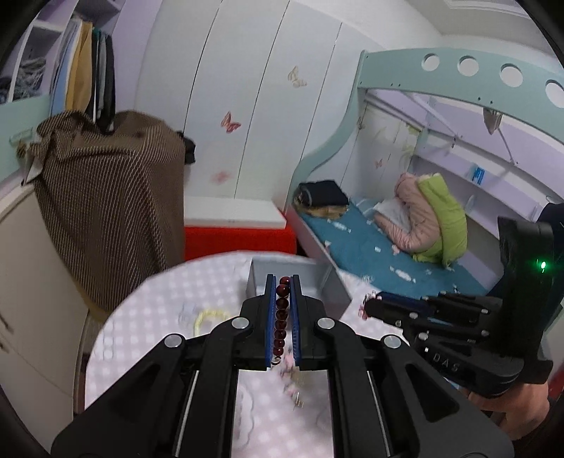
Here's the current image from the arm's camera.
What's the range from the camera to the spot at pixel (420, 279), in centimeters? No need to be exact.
From the viewpoint of this photo, the spot at pixel (420, 279) is 100 cm away.
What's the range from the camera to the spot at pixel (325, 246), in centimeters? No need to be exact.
From the viewpoint of this photo, the spot at pixel (325, 246) is 112 cm away.
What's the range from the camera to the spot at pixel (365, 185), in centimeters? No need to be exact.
From the viewpoint of this photo, the spot at pixel (365, 185) is 170 cm away.
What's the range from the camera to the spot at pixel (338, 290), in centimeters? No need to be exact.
From the viewpoint of this photo, the spot at pixel (338, 290) is 33 cm away.
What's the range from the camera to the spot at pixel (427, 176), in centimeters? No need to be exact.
From the viewpoint of this photo, the spot at pixel (427, 176) is 119 cm away.
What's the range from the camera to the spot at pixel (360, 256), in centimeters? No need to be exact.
From the viewpoint of this photo, the spot at pixel (360, 256) is 108 cm away.
